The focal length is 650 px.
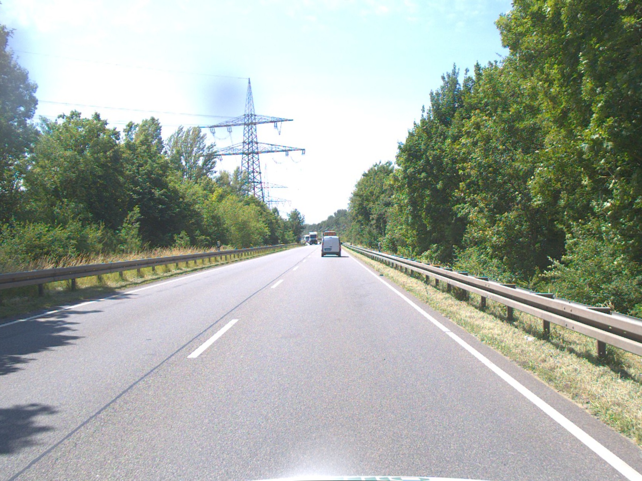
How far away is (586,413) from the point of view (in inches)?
229

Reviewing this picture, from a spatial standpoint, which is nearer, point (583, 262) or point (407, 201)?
point (583, 262)

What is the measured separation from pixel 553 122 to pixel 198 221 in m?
45.1

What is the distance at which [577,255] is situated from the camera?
50.1 feet

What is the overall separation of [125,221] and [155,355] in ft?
132

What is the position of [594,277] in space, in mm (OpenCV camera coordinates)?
(6317, 815, 14783)

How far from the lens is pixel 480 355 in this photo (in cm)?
860

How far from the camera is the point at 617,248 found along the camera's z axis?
15084 mm

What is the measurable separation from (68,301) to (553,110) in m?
12.5

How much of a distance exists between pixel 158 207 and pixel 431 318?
1661 inches

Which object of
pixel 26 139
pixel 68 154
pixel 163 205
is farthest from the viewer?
pixel 163 205

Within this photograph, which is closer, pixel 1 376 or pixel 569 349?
pixel 1 376

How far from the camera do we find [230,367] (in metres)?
7.71

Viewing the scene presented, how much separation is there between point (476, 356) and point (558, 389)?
198 cm

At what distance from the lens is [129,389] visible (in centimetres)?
661

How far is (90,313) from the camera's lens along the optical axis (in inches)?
514

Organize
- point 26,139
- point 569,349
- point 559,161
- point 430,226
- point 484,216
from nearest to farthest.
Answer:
point 569,349
point 559,161
point 484,216
point 26,139
point 430,226

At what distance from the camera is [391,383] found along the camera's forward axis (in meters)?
6.89

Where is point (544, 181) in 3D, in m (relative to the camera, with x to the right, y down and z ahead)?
(6.93, -1.75, 19.82)

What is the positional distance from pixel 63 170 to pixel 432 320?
1214 inches

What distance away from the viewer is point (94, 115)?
47.3 meters

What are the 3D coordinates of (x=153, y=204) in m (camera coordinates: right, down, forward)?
(-13.22, -2.73, 51.81)
